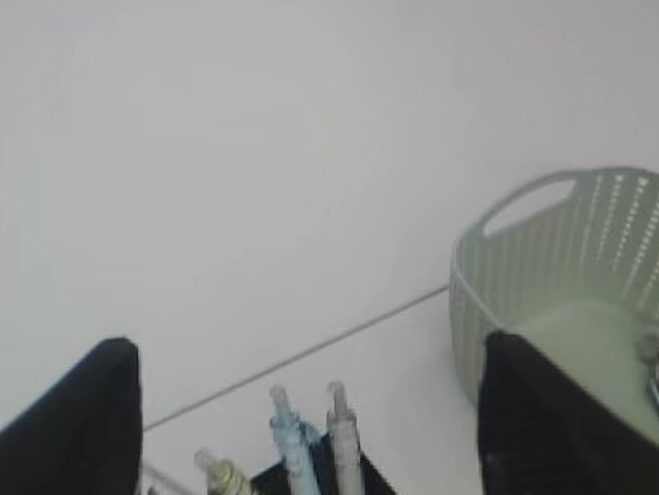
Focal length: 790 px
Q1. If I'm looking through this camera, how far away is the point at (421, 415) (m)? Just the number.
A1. 0.430

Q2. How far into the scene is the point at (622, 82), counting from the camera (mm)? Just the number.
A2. 666

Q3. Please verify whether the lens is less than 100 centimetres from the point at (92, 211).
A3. Yes.

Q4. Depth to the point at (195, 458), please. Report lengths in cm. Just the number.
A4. 40.7

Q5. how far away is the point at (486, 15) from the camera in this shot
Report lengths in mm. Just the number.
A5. 744

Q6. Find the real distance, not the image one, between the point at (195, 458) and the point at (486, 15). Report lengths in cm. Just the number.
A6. 51.7

